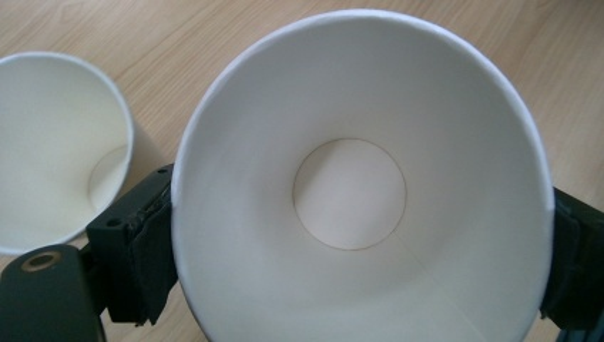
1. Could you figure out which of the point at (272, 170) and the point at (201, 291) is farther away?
The point at (272, 170).
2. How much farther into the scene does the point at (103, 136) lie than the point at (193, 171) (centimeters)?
10.5 centimeters.
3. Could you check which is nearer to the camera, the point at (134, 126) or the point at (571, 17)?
The point at (134, 126).
